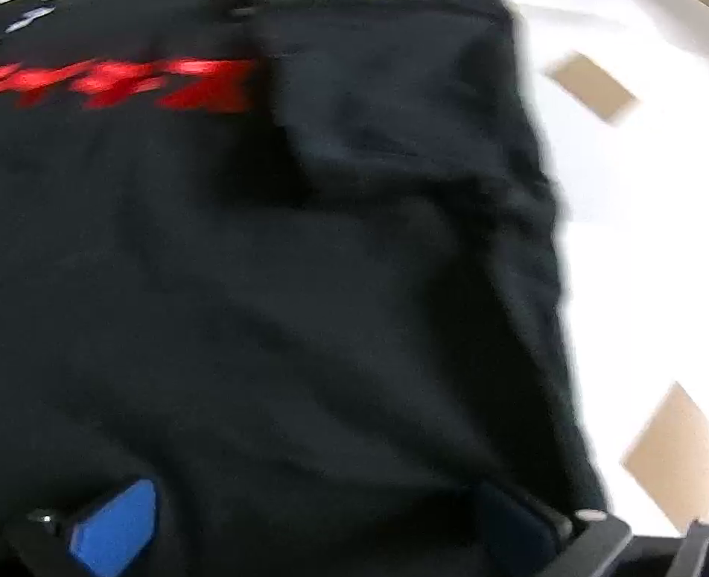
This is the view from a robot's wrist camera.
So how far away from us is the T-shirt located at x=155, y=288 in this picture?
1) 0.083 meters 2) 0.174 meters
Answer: 2) 0.174 meters
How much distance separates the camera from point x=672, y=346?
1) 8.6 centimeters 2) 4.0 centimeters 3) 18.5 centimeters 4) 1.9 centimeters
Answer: 3) 18.5 centimeters
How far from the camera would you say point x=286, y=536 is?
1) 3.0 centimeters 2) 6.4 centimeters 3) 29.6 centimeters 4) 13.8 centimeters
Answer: 4) 13.8 centimeters
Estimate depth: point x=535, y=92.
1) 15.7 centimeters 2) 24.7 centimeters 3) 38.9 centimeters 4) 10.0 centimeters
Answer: 2) 24.7 centimeters
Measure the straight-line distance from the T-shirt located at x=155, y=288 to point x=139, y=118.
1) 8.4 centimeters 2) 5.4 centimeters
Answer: 1) 8.4 centimeters
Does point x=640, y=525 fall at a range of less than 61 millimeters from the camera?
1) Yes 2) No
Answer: 2) No
